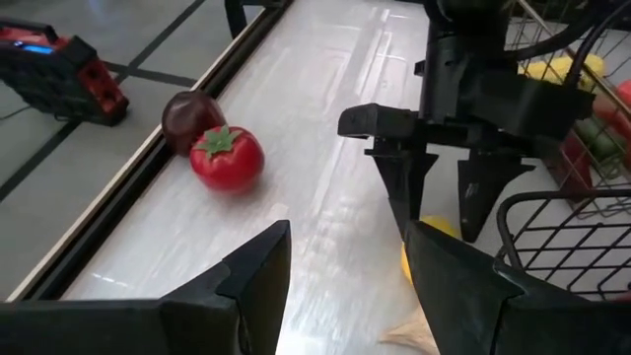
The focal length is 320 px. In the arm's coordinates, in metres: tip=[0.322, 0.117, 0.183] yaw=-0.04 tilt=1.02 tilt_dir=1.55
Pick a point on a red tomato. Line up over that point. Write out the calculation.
Red tomato: at (227, 157)
Going straight down, the gripper lands at: (337, 347)
Gap right in the picture ≈ -0.099 m
Gap up in the picture ≈ 0.148 m
Picture right, in the arm's axes = (cos(yaw), sin(yaw)) = (cos(-0.04), sin(-0.04)) = (0.999, -0.040)
Picture up, in the arm's axes = (-sin(yaw), cos(yaw)) = (0.040, 0.999)
Move = gap right * picture right + gap up * picture up = -0.099 * (0.999, -0.040) + 0.148 * (0.040, 0.999) = (-0.093, 0.152) m
Target = tip + move = (0.322, 0.117) + (-0.093, 0.152) = (0.229, 0.269) m
Length of the move = sqrt((-0.093)^2 + 0.152^2) = 0.178 m
Already lined up (within 0.02 m)? 0.178 >= 0.02, so no
